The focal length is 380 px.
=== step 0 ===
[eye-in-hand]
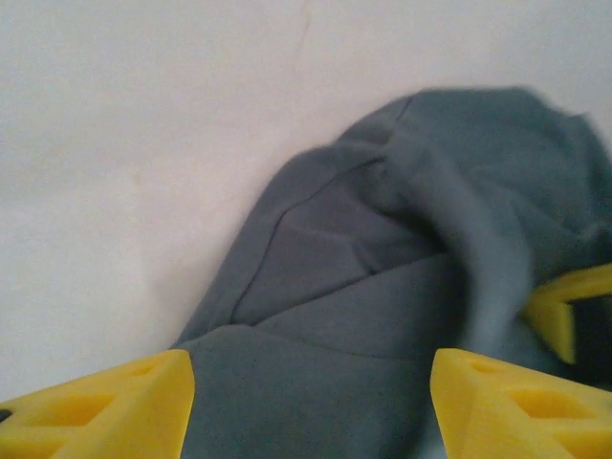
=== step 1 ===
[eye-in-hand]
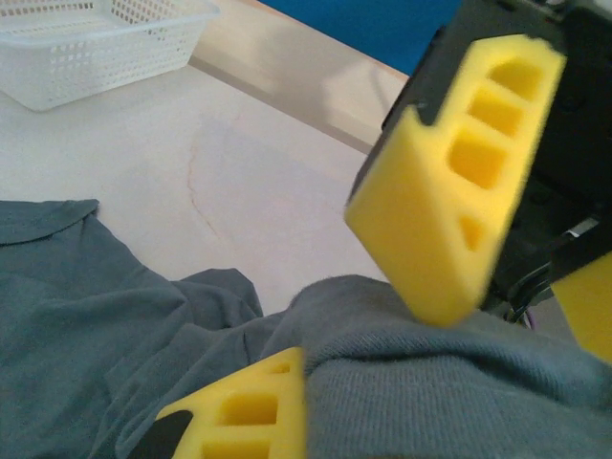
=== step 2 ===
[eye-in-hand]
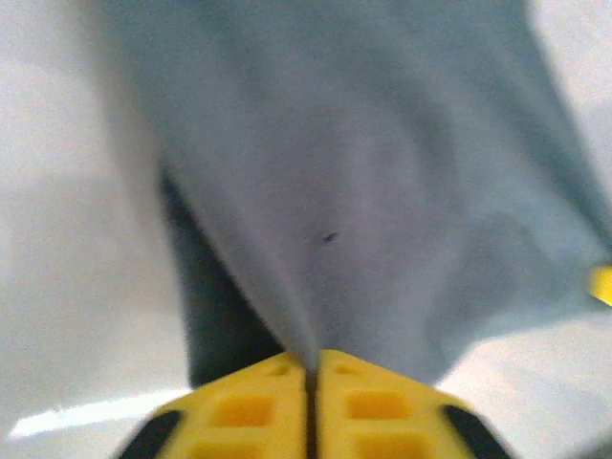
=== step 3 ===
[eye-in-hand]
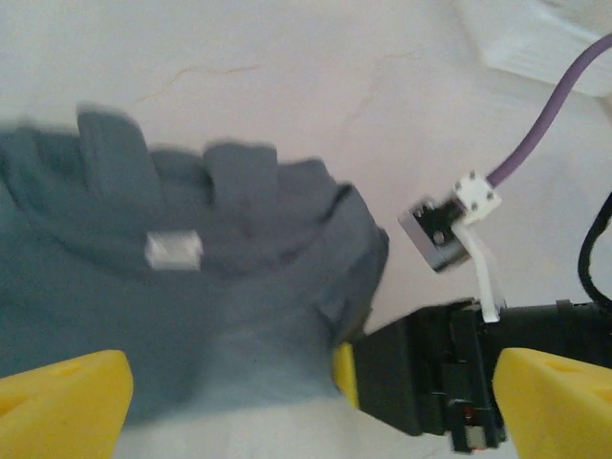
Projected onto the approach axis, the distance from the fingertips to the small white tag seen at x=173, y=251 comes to fourteen centimetres.
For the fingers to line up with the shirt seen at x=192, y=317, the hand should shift seven centimetres left.
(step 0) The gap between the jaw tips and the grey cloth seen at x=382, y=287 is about eleven centimetres.
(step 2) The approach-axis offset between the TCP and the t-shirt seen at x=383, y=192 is seven centimetres.
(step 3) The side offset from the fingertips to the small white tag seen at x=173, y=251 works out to nine centimetres left.
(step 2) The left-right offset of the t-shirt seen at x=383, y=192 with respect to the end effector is three centimetres right.
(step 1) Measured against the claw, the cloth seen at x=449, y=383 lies right.
